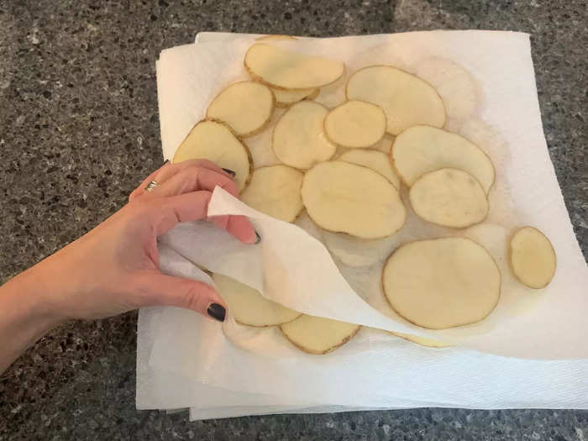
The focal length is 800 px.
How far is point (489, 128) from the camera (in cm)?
59.4
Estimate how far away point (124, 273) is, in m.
0.499
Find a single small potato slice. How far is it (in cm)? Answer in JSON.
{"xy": [442, 282], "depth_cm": 52.8}
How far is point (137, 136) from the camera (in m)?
0.606
